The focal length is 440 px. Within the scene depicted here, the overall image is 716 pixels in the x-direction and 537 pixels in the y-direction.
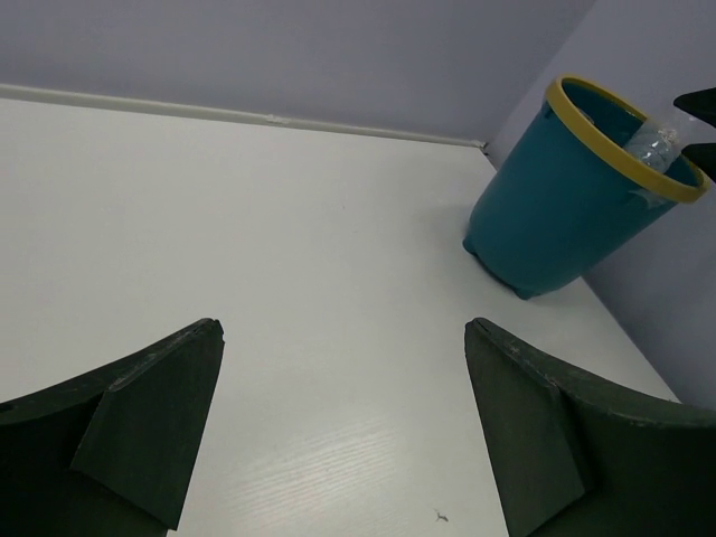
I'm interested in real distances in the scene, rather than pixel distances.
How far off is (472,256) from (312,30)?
43.5 centimetres

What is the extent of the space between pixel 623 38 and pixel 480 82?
0.261 m

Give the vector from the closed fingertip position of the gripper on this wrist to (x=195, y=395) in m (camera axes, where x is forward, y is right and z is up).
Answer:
(-0.026, -0.041, -0.018)

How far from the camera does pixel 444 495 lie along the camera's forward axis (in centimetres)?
44.6

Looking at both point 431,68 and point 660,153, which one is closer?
point 660,153

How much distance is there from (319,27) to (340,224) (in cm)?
31.1

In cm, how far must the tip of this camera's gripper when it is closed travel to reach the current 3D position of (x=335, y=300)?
39.7

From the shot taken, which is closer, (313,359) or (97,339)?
(97,339)

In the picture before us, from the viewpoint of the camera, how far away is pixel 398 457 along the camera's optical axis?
0.450 m

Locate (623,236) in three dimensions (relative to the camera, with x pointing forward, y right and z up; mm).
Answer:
(591, 358, 52)

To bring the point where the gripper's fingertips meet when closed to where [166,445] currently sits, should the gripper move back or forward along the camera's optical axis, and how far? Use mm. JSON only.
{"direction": "back", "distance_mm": 44}

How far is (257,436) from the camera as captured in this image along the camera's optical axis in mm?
406

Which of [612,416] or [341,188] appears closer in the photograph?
[612,416]

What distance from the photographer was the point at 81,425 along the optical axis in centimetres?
7.4

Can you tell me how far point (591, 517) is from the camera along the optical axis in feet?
0.238

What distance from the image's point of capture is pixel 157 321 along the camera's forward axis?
434 millimetres

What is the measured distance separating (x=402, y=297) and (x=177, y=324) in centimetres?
28.9

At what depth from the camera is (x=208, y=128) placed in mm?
654

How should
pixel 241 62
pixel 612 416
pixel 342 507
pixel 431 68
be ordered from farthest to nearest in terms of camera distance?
pixel 431 68
pixel 241 62
pixel 342 507
pixel 612 416

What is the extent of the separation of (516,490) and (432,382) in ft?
1.428

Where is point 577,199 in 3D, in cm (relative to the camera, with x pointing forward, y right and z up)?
(55.7, 27.7, 9.6)

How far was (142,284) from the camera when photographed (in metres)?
0.453

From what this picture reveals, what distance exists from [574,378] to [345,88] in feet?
2.544

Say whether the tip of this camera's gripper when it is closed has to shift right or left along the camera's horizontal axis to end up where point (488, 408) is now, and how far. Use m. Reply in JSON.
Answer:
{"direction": "right", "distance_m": 0.042}

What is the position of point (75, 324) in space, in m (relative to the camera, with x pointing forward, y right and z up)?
(0.400, -0.264, -0.046)

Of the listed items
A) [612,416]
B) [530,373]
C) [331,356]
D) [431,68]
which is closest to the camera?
[612,416]

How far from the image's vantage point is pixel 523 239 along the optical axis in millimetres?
632
